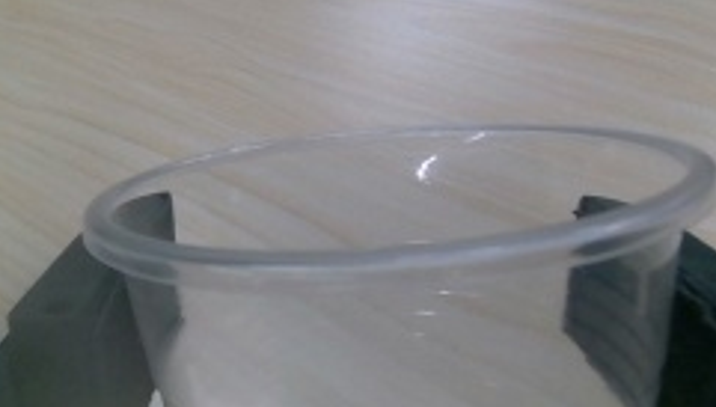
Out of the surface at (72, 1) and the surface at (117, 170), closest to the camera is the surface at (117, 170).
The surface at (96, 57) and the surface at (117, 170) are 3.1 inches apart.
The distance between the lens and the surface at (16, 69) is 11.4 inches.
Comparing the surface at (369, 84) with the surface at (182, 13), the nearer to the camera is the surface at (369, 84).
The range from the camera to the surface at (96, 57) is 11.5 inches.
